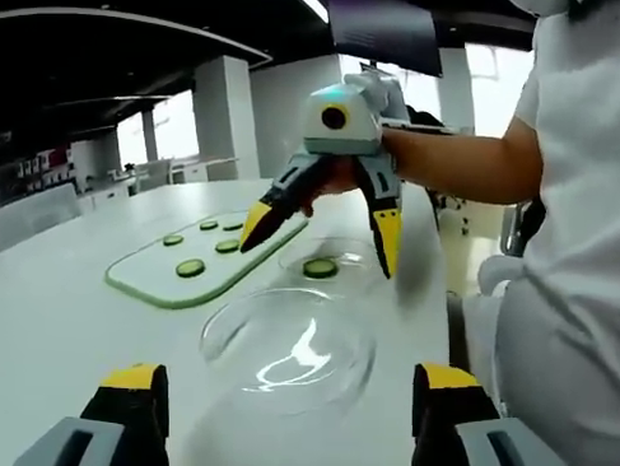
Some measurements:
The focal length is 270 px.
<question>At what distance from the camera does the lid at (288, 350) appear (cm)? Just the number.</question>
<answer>16.7</answer>
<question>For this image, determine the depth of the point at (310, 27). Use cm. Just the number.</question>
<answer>337.5</answer>
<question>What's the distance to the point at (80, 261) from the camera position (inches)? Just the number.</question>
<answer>12.8</answer>
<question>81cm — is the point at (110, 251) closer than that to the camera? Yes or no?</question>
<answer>yes</answer>
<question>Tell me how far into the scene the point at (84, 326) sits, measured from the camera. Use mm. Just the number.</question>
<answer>175</answer>
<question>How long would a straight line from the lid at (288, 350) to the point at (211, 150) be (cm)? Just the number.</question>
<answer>475.9</answer>
